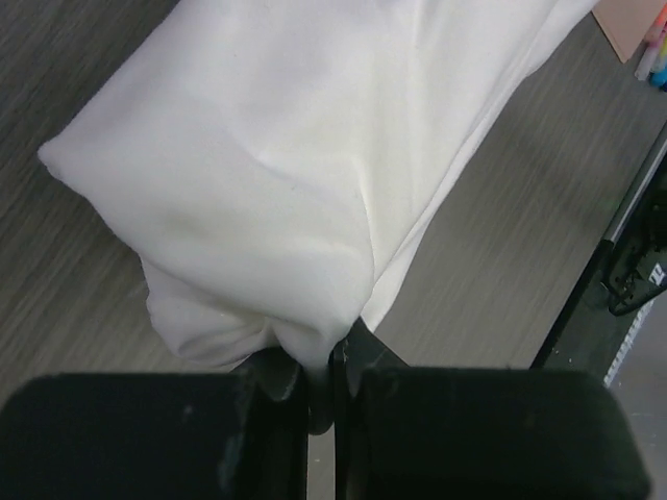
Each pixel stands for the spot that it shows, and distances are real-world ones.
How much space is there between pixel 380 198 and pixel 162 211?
0.186 feet

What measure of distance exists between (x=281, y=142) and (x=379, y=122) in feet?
0.105

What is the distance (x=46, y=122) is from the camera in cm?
20.8

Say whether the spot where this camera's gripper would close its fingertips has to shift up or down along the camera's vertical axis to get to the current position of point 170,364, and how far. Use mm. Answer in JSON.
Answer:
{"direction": "down", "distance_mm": 52}

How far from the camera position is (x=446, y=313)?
35.2cm

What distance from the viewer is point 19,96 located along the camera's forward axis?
201 millimetres

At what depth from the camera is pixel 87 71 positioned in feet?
0.695

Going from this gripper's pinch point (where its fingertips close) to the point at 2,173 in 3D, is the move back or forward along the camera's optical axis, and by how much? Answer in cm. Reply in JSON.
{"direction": "forward", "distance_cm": 5.4}

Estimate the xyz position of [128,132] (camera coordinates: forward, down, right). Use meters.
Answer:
(0.089, -0.026, -0.045)

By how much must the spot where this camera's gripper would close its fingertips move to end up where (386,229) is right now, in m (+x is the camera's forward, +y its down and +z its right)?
(-0.035, -0.025, 0.018)

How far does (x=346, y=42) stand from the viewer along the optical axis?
0.367 ft

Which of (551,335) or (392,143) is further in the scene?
(551,335)

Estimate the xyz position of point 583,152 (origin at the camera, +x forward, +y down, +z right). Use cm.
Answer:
(39.8, -9.8, 24.4)

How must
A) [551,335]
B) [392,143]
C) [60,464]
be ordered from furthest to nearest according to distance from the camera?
[551,335] > [392,143] > [60,464]

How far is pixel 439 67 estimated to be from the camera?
0.128m

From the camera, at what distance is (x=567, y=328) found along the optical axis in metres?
0.433

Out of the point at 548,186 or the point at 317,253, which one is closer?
the point at 317,253

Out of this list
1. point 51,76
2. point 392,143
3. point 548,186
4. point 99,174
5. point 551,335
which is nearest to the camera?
point 99,174

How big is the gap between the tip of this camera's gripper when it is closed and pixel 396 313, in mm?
189

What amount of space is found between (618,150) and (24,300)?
0.523 m

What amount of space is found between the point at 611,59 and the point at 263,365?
46.9cm

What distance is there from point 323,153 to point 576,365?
0.462 m

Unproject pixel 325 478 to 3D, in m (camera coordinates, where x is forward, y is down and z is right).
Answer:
(0.324, 0.181, -0.007)

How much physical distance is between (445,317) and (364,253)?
269 millimetres

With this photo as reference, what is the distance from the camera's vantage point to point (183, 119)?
0.298ft

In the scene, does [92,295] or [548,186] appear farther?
[548,186]

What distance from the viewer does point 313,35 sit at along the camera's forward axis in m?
0.109
